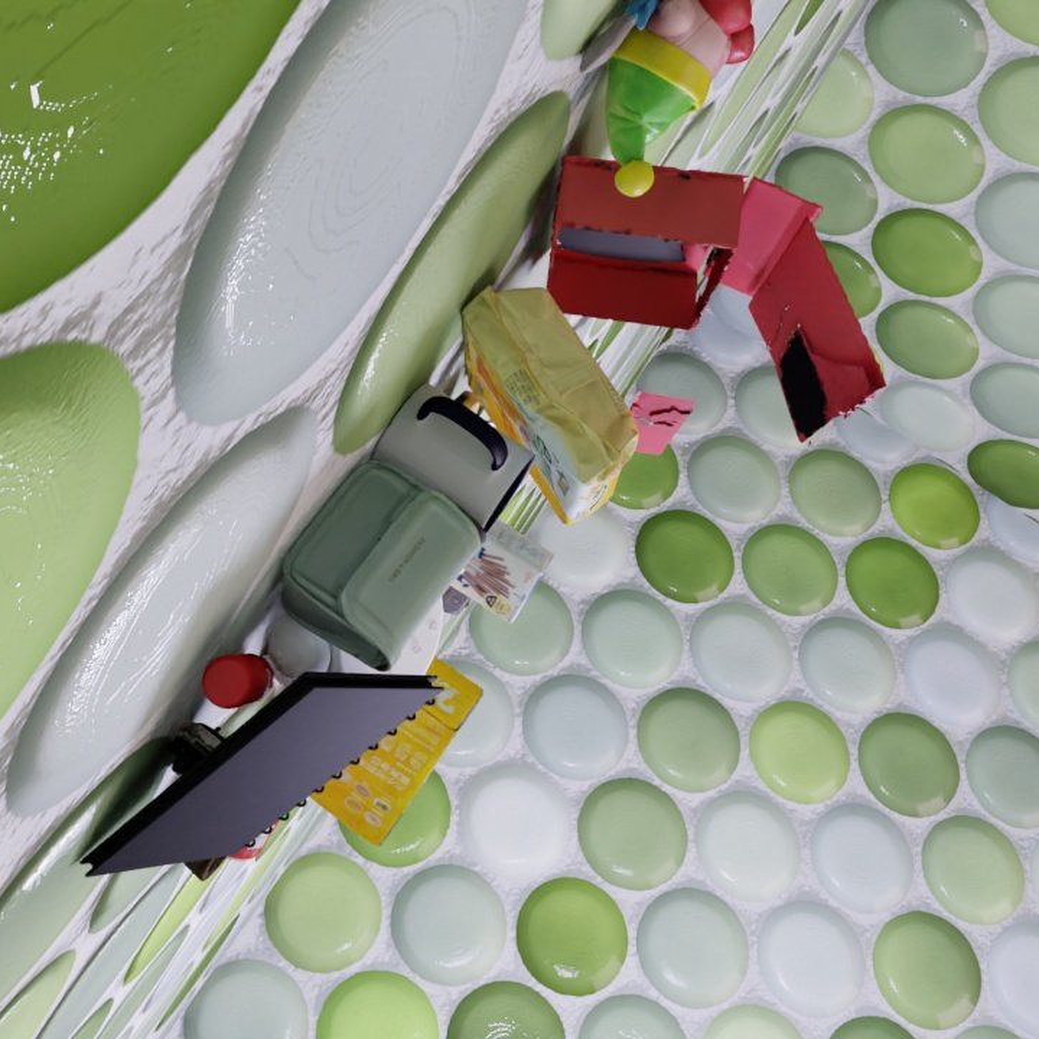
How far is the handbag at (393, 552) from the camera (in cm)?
92.8
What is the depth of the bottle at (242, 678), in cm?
94.2
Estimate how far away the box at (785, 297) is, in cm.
99.4
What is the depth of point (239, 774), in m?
0.928
